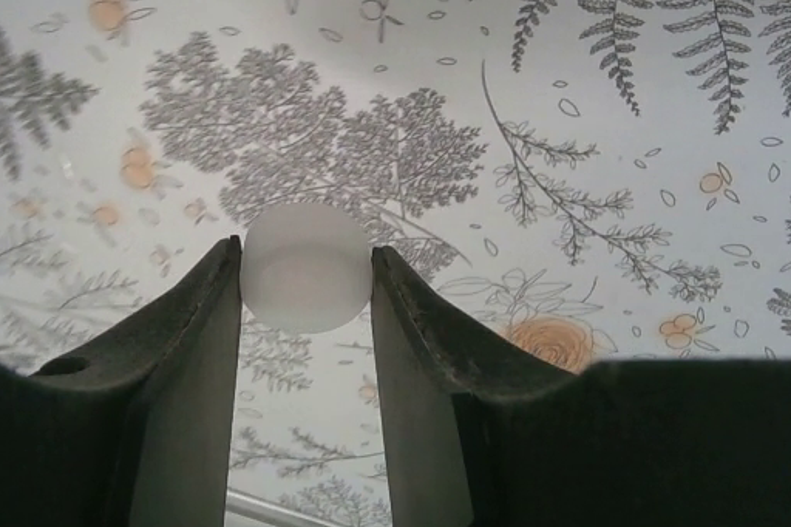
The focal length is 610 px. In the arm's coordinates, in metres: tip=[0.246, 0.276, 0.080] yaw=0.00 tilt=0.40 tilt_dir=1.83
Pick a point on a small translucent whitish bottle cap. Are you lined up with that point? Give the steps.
Small translucent whitish bottle cap: pixel (306, 278)
Where the gripper would land: (308, 254)
Error right in the image ~ 0.001 m
Error up in the image ~ 0.002 m
Image right, in the arm's axes = (cos(yaw), sin(yaw)) = (cos(0.00), sin(0.00)) = (1.000, 0.000)
Image up, in the arm's axes = (-sin(yaw), cos(yaw)) = (0.000, 1.000)
Move = error right * image right + error up * image up = 0.001 * (1.000, 0.000) + 0.002 * (0.000, 1.000) = (0.001, 0.002) m
Target = tip + move = (0.246, 0.276) + (0.001, 0.002) = (0.247, 0.278) m
Distance to move = sqrt(0.001**2 + 0.002**2) = 0.002 m
Lined up (within 0.02 m)? 0.002 < 0.02, so yes
